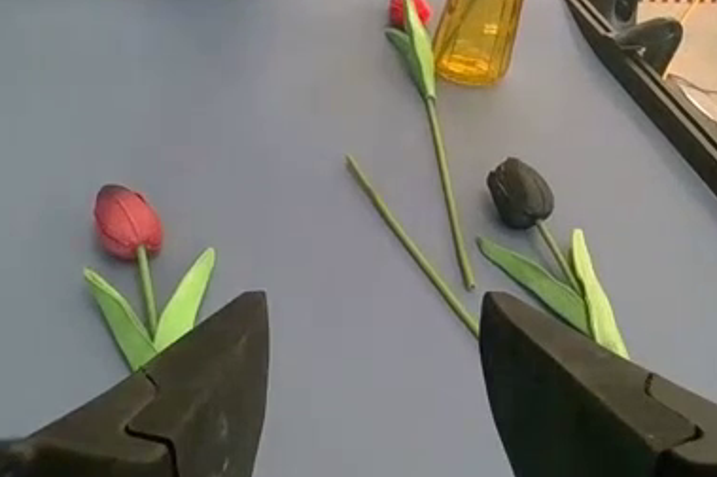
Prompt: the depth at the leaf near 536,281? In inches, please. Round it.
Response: 14 inches.

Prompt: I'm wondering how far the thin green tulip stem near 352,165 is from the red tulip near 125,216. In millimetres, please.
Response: 160 millimetres.

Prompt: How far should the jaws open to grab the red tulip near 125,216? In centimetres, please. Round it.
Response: 3 centimetres.

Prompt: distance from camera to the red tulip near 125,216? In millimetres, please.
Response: 340 millimetres.

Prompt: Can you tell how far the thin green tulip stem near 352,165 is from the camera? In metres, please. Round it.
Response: 0.43 metres.

